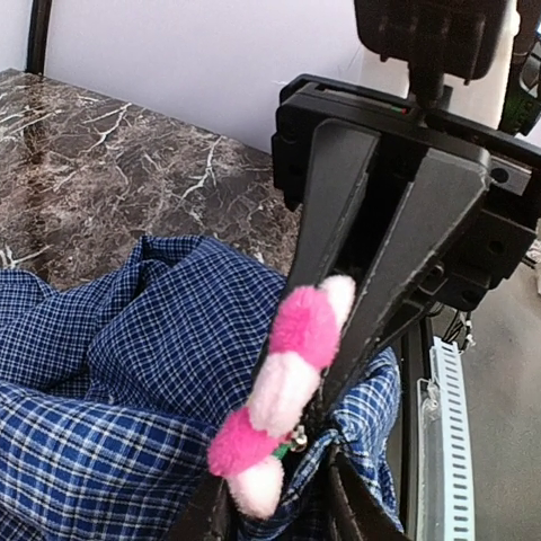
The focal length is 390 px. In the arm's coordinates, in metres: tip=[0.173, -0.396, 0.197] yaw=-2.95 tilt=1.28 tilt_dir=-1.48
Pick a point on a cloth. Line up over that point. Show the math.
Cloth: at (68, 410)
Going straight down, the gripper lands at: (272, 473)
Gap right in the picture ≈ -0.068 m
Gap up in the picture ≈ 0.031 m
Picture right, in the arm's axes = (cos(yaw), sin(yaw)) = (cos(-2.95), sin(-2.95)) = (-0.982, -0.190)
Picture up, in the arm's axes = (-sin(yaw), cos(yaw)) = (0.190, -0.982)
Move = gap right × picture right + gap up × picture up = -0.068 × (-0.982, -0.190) + 0.031 × (0.190, -0.982) = (0.073, -0.018) m
Target = tip + move = (0.173, -0.396) + (0.073, -0.018) = (0.246, -0.414) m
Length of the move = √(0.073² + (-0.018)²) = 0.075 m
Lined up before the move (within 0.02 m)? 0.075 ≥ 0.02, so no
